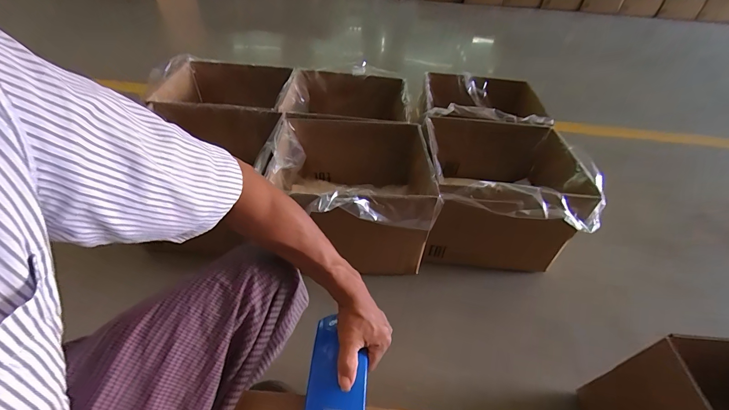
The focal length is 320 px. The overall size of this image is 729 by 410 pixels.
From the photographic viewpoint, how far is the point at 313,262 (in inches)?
16.76

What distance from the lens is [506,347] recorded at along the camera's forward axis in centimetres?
80.7

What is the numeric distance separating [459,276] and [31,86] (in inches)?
36.03

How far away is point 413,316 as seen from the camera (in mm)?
853

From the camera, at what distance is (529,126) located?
37.62 inches

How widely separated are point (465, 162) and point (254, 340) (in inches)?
36.49

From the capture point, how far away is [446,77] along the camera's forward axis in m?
1.191

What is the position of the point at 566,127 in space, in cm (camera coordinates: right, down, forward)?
(86.3, -33.0, 138.5)

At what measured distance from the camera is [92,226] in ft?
0.842

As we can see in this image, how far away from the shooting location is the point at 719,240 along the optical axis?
3.418 feet

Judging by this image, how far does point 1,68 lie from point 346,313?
0.382 m

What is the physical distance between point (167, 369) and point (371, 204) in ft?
1.566

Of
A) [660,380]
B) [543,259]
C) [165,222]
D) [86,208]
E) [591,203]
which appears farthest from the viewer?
[543,259]

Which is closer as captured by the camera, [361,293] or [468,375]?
[361,293]

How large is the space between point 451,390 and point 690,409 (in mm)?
402

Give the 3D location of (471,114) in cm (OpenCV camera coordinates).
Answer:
(31.9, -26.9, 96.5)

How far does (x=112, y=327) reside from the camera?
36.5cm

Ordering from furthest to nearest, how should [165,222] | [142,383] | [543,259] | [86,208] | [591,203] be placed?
1. [543,259]
2. [591,203]
3. [142,383]
4. [165,222]
5. [86,208]

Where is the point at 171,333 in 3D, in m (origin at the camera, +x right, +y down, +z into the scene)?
(-0.223, 0.149, 0.375)

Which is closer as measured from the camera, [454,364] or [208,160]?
[208,160]

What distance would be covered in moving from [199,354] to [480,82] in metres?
1.148

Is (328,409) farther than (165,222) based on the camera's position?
Yes

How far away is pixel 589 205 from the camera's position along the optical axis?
74.8 cm
